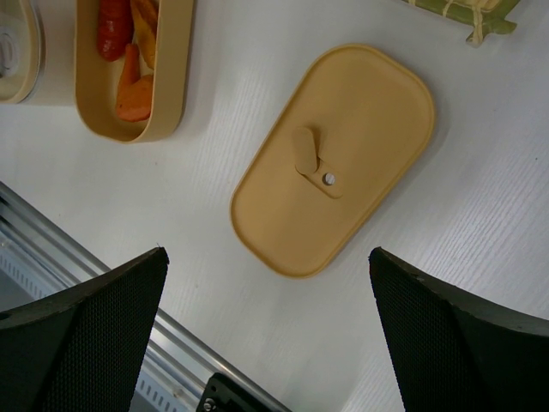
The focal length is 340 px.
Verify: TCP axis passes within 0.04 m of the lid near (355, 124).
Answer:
no
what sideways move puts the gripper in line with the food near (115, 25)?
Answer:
About 14.0 cm to the left.
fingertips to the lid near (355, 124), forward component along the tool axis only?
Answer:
About 12.4 cm, forward only.
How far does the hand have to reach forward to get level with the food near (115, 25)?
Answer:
24.3 cm more.
